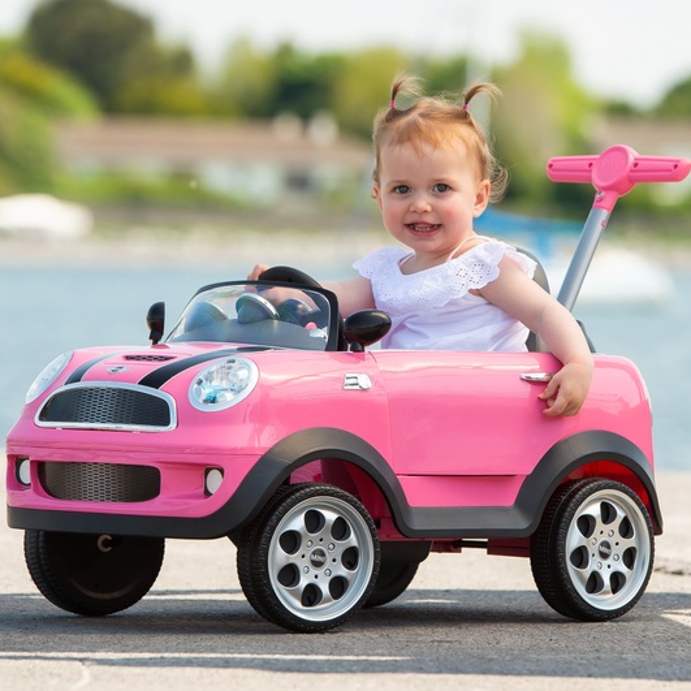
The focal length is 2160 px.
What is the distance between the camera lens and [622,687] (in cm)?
618

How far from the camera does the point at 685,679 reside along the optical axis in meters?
6.34

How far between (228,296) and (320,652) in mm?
1507

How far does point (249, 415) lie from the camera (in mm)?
6945

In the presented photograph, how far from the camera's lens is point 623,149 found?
8625 millimetres

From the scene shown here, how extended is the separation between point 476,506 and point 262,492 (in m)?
0.92

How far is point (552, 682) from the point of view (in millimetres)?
6259

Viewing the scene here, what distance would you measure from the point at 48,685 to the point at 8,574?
312 centimetres

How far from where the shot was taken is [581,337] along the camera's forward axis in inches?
301

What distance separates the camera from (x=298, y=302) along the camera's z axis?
7566 millimetres

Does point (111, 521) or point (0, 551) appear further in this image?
point (0, 551)

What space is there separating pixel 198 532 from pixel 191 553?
360 cm

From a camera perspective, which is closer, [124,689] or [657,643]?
[124,689]

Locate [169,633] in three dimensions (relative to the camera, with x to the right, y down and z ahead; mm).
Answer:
(-592, 969, 7289)

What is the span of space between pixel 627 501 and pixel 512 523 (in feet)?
1.71

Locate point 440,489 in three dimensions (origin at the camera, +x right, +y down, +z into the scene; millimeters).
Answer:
(325, 494, 7399)

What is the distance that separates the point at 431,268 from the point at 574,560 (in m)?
1.17

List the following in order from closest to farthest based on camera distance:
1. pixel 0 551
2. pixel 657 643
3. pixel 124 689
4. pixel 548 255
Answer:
pixel 124 689 → pixel 657 643 → pixel 0 551 → pixel 548 255

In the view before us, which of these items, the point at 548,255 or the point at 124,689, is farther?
the point at 548,255

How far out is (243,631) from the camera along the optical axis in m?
7.31

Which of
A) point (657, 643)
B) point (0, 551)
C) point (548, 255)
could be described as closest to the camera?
point (657, 643)

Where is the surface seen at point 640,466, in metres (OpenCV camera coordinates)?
(1.07, 0.44, 7.86)

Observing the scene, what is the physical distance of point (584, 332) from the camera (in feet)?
25.9
